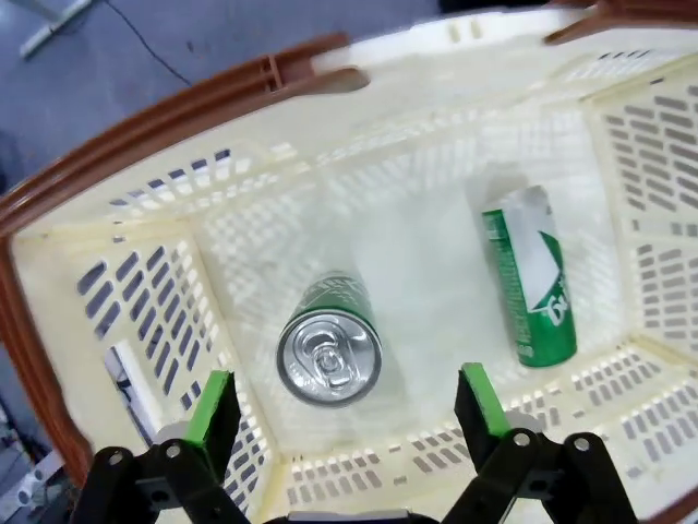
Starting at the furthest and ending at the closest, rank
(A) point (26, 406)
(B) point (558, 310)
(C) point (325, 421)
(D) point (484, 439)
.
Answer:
1. (A) point (26, 406)
2. (C) point (325, 421)
3. (B) point (558, 310)
4. (D) point (484, 439)

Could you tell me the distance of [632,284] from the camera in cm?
29.6

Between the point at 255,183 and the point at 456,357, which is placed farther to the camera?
the point at 456,357

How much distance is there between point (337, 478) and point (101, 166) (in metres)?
0.285

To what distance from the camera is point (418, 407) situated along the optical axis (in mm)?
327

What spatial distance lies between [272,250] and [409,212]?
111 millimetres

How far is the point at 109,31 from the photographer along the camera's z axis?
1059 millimetres

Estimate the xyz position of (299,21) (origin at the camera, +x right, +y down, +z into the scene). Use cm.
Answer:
(-14.9, -76.3, 104.7)

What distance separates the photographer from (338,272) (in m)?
0.310

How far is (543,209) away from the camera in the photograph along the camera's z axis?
25.4 cm

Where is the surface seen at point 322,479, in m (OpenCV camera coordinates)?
(-0.021, 0.174, 0.297)

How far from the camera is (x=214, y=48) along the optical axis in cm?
107.1

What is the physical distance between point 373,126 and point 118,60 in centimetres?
137.1

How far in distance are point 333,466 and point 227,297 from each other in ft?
0.555

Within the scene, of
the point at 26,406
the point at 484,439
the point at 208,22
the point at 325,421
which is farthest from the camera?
the point at 26,406

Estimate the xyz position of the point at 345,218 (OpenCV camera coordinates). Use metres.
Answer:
(-0.002, -0.039, 0.303)

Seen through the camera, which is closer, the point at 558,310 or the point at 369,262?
the point at 558,310

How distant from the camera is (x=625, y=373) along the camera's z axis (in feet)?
0.891

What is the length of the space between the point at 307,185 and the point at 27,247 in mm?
208

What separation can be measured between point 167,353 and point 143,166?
0.142 meters

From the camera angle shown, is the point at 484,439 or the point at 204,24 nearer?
the point at 484,439

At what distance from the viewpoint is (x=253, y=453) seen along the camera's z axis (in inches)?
11.50

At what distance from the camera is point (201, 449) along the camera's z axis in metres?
0.095
